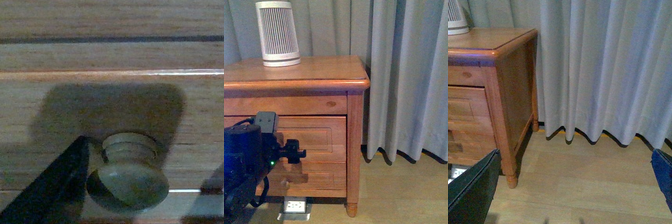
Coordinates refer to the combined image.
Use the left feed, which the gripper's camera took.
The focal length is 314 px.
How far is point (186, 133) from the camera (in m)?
0.098
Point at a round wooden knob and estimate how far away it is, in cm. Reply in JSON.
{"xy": [127, 173], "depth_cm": 8.5}
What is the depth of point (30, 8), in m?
0.067
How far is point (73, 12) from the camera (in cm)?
6.8
